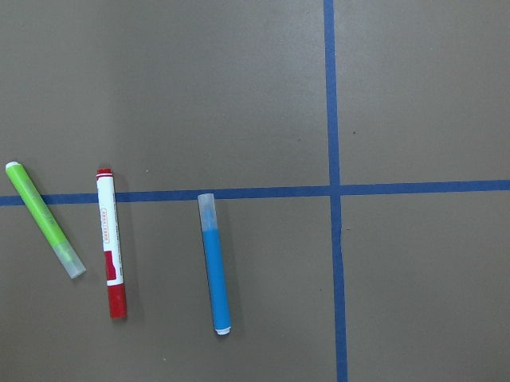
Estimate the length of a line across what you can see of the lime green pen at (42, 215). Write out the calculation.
Actual size: about 13.2 cm
Endpoints: (9, 162), (78, 274)
Apparent size = sqrt((78 - 9)^2 + (274 - 162)^2) = 132 px
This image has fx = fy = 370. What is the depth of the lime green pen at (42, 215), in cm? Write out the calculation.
Depth = focal length * actual size / apparent size = 370 * 13.2 / 132 = 37.0 cm
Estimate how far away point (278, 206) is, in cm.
36.1
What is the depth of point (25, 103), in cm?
38.3
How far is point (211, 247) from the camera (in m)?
0.349
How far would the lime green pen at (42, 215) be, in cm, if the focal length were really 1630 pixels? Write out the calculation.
Depth = focal length * actual size / apparent size = 1630 * 13.2 / 132 = 163.0 cm
